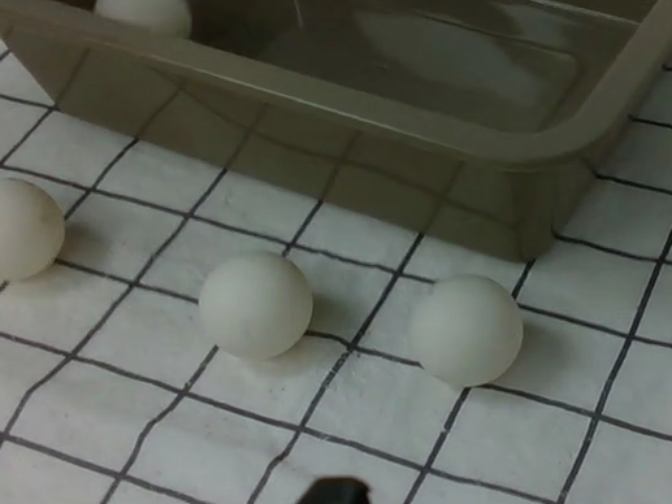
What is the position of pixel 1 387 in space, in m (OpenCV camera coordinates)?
(-0.108, 0.044, 0.406)

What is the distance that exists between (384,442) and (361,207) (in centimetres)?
9.0

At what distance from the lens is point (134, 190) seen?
44.8cm

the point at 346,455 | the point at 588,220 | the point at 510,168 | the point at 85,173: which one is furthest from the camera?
the point at 85,173

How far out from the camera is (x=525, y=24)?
47.4 cm

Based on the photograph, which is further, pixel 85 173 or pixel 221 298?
pixel 85 173

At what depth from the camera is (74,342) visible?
41.2cm

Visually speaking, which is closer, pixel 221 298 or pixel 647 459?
pixel 647 459

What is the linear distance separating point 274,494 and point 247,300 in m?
0.061

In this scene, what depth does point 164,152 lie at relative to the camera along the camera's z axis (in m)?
0.456

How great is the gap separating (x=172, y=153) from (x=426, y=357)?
0.463ft

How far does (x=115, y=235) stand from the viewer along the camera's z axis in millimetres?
436

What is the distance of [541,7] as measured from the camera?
481mm

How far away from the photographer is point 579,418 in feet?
1.192

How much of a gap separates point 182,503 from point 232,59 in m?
0.137

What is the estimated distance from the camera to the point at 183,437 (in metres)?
0.383

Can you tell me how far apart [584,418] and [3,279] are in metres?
0.206

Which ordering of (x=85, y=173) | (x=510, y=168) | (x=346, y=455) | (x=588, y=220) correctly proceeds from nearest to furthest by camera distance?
(x=510, y=168) → (x=346, y=455) → (x=588, y=220) → (x=85, y=173)

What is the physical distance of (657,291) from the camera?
15.19 inches

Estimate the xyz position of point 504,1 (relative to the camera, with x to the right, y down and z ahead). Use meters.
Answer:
(0.070, -0.104, 0.486)

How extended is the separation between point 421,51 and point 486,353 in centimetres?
15.6

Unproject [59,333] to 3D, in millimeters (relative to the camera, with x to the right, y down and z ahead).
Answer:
(-92, 27, 415)
